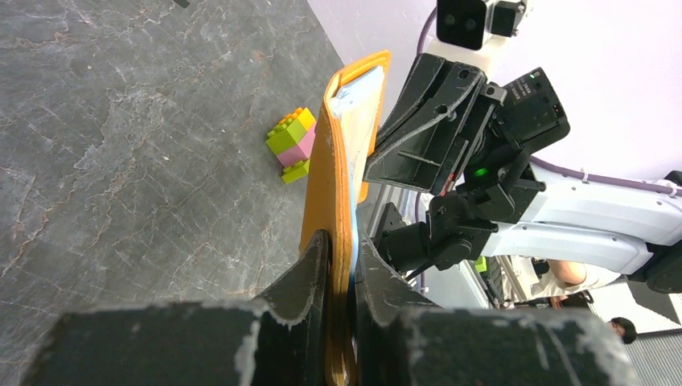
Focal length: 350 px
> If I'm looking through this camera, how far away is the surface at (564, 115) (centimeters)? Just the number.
31.5
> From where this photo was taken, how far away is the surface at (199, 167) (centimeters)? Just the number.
28.3
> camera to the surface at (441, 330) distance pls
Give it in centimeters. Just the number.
3.2
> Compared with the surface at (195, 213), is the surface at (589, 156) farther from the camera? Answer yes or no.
yes
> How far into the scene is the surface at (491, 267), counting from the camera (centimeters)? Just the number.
100.3
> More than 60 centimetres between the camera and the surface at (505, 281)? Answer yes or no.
yes
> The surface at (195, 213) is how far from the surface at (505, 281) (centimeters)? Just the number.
126.4
